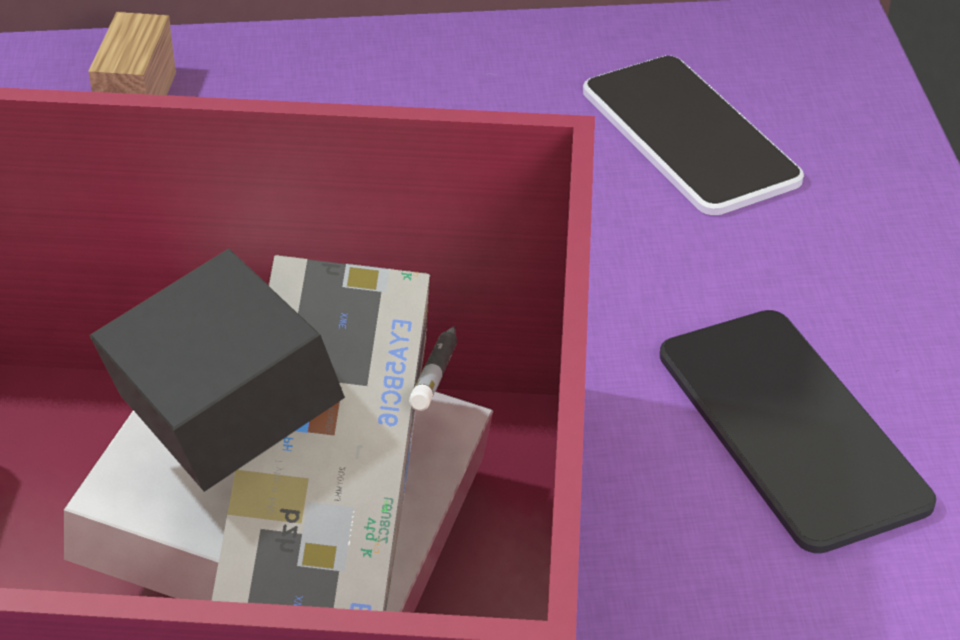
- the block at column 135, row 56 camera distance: 42.4 inches
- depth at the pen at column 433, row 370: 30.2 inches
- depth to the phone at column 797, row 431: 35.3 inches
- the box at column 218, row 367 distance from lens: 28.3 inches
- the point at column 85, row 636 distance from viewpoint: 23.9 inches
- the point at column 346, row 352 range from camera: 29.8 inches
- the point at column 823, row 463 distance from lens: 34.6 inches
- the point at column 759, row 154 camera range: 42.0 inches
